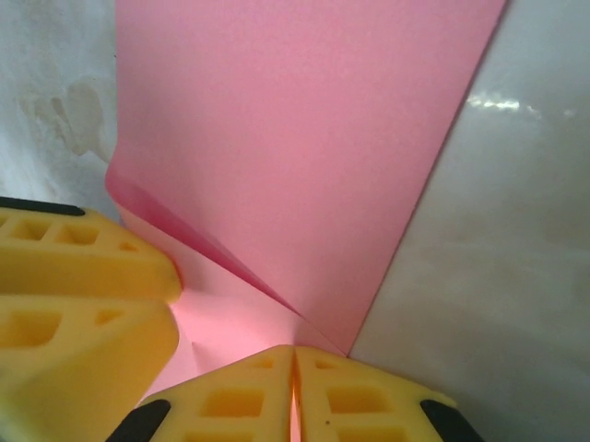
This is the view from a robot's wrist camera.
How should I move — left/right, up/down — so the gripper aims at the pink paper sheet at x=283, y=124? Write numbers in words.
Three millimetres left and fifty-nine millimetres up

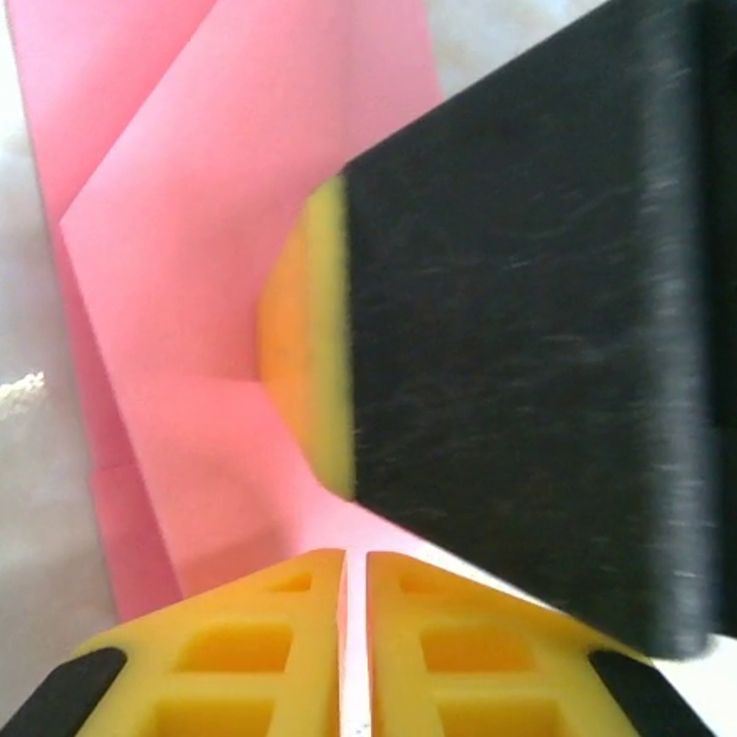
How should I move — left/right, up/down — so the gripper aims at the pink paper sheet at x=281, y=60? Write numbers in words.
Sixteen millimetres left and sixty-five millimetres up

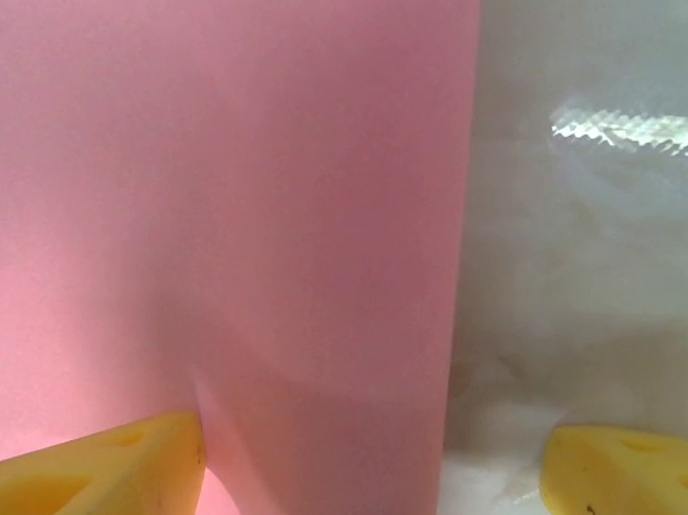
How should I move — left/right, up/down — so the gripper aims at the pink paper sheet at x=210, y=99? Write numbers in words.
Twenty-three millimetres left and fifty-eight millimetres up

